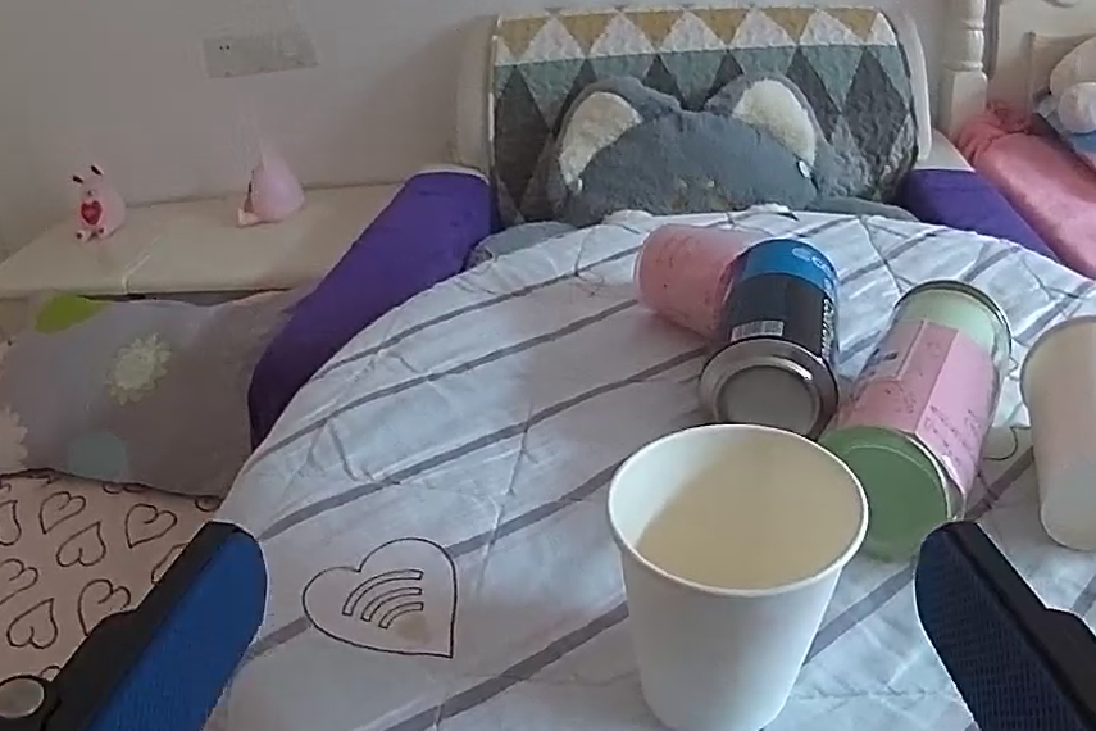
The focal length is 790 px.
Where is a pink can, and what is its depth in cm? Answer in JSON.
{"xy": [683, 263], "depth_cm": 44.4}
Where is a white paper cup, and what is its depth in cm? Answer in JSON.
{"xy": [741, 523], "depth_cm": 24.4}
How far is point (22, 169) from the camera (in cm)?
155.1
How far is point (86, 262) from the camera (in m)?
1.318
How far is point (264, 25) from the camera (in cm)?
136.8
